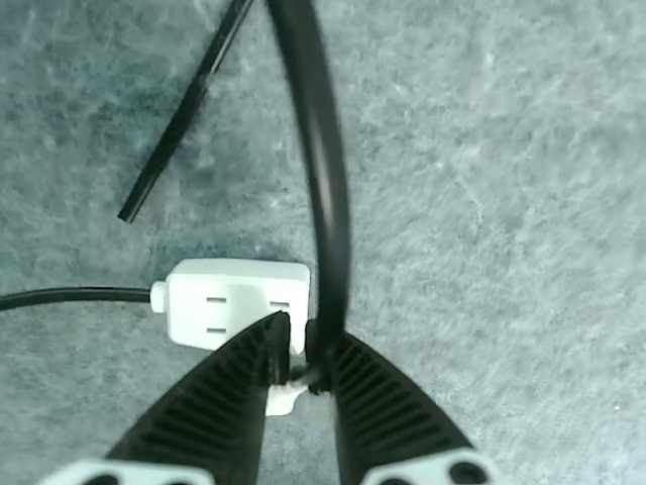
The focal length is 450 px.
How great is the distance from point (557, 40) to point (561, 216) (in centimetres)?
5.8

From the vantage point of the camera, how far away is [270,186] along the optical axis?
15.9 cm

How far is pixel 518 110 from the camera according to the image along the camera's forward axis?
151mm

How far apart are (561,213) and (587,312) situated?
1.67 inches

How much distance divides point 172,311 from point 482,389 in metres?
0.12

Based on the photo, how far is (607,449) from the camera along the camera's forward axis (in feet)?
0.64

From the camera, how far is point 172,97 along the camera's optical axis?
0.15 m

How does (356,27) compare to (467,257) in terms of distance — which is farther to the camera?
(467,257)

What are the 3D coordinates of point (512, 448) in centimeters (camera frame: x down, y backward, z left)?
(8.8, -19.6, -7.6)

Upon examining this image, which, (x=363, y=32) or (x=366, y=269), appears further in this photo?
(x=366, y=269)

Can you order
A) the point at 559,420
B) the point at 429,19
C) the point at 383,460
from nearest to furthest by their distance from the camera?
the point at 383,460
the point at 429,19
the point at 559,420

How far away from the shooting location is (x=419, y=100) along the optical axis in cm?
15.0

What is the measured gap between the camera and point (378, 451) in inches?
3.28

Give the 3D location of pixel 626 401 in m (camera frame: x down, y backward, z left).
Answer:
(0.065, -0.188, -0.120)

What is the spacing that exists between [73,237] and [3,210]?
0.084ft

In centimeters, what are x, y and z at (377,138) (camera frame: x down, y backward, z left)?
(-3.5, -15.4, -1.4)

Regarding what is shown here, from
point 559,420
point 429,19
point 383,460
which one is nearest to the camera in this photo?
point 383,460

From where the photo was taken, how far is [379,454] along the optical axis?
8.2 centimetres

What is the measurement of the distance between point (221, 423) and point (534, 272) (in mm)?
128

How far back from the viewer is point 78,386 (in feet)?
0.62

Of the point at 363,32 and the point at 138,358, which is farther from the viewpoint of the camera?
the point at 138,358

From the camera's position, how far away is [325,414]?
0.627 ft

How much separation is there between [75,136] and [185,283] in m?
0.06
